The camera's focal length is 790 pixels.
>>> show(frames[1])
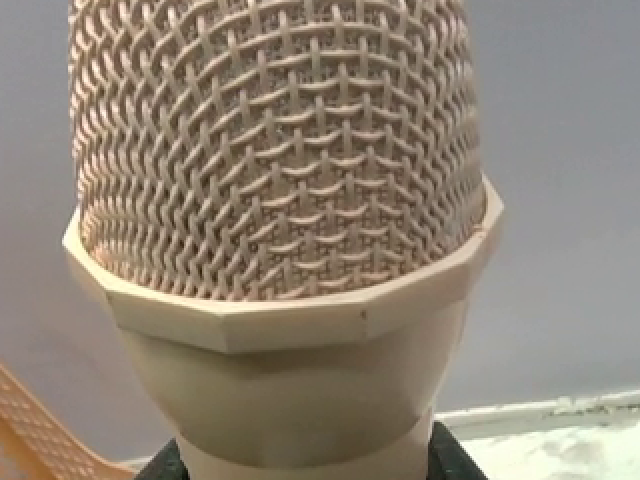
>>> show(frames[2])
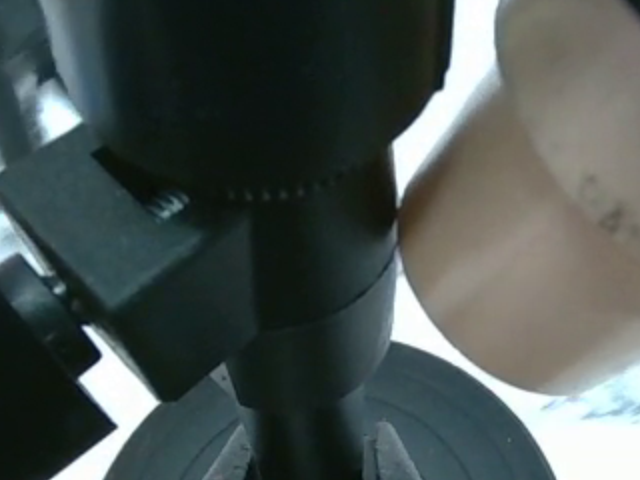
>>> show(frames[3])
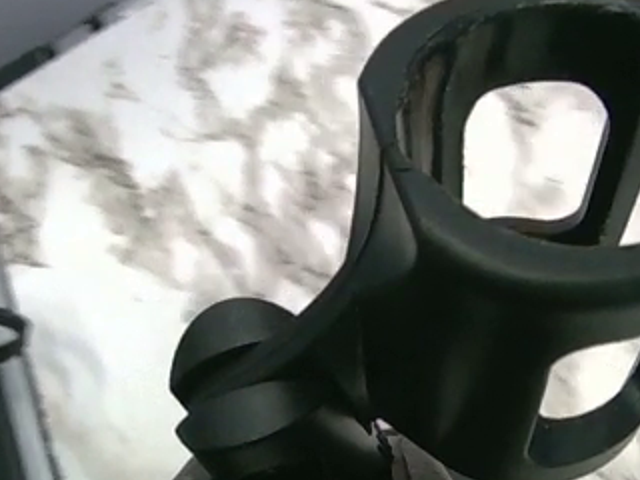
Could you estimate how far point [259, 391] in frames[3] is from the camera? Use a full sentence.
Along the camera's viewing axis, point [259, 391] in frames[3] is 0.104 m out.
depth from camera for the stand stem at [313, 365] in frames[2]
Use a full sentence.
The depth of the stand stem at [313, 365] in frames[2] is 0.087 m.
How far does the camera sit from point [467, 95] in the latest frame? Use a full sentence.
The camera is separated from point [467, 95] in the latest frame by 0.131 m.
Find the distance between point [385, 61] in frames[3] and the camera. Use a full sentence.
The z-distance from the camera to point [385, 61] in frames[3] is 0.118 m.
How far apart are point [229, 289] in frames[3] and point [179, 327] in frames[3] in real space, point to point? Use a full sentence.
From point [229, 289] in frames[3] to point [179, 327] in frames[3] it is 0.025 m.
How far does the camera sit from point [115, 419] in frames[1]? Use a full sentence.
The distance from the camera to point [115, 419] in frames[1] is 0.775 m.
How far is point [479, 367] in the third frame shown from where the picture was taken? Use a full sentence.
The scene depth at point [479, 367] in the third frame shown is 0.104 m.
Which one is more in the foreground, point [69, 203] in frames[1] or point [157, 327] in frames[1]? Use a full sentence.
From the camera's viewpoint, the closer of point [69, 203] in frames[1] and point [157, 327] in frames[1] is point [157, 327] in frames[1].
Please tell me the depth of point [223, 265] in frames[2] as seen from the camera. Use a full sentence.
From where the picture was taken, point [223, 265] in frames[2] is about 0.070 m away.
